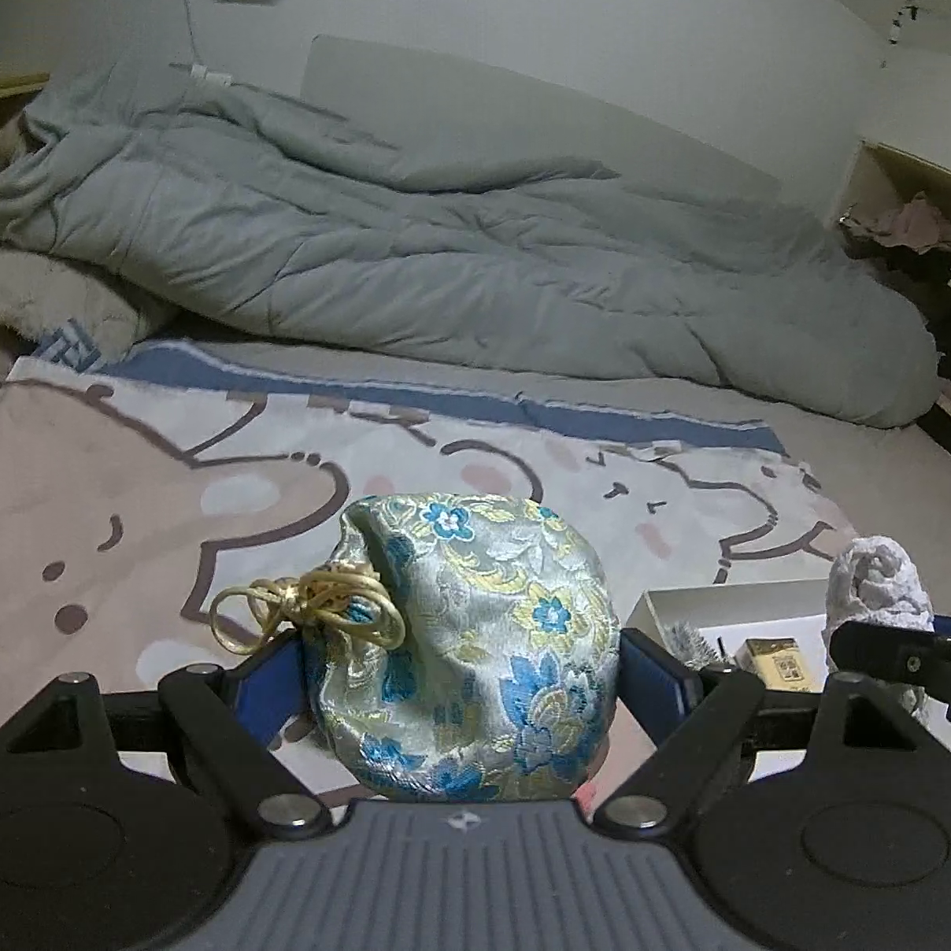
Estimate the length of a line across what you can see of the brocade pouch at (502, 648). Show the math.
True size ≈ 7.2 cm
Edges: (306, 644), (618, 651)
Size in the image = √((618 - 306)² + (651 - 644)²) = 312 px
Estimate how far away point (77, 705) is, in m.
0.076
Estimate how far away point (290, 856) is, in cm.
5.2
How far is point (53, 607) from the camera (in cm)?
32.5
